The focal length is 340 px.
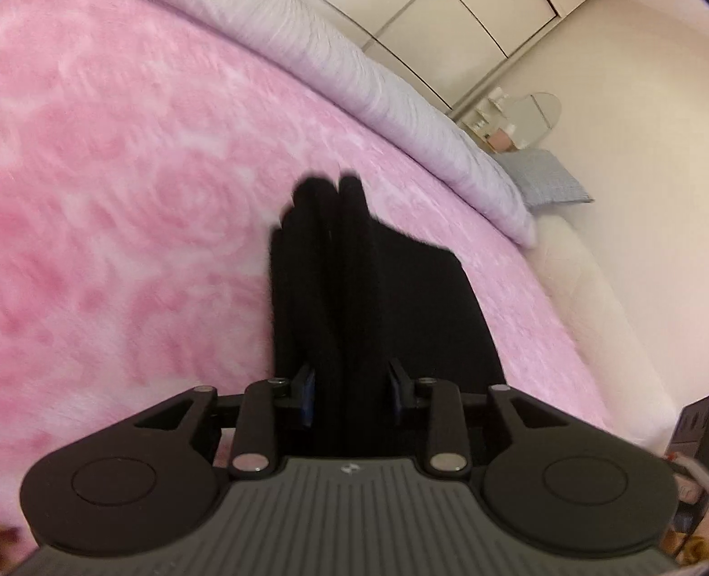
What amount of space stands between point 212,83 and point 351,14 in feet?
5.85

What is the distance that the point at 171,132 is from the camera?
247mm

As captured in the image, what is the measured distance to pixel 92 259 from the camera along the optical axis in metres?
0.13

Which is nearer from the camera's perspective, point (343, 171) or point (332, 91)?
point (343, 171)

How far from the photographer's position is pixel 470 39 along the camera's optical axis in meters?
1.70

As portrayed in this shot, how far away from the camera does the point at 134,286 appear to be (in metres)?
0.15

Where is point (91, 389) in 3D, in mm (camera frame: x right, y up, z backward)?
(-107, -42, -100)

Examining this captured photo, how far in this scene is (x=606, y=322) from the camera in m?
1.00

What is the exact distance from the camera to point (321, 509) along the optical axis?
0.05 meters

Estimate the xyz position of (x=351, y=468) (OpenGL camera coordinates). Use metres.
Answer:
(-0.001, -0.036, -0.059)

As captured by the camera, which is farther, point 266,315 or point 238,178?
point 238,178

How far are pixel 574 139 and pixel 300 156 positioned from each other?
178.2cm

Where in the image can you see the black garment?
(379, 290)

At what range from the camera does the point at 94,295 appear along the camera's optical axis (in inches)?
4.92

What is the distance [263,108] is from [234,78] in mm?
83

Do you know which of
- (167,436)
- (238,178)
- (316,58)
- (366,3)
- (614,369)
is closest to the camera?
(167,436)

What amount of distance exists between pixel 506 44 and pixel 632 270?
1795 mm

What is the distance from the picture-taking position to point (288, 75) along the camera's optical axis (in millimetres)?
612
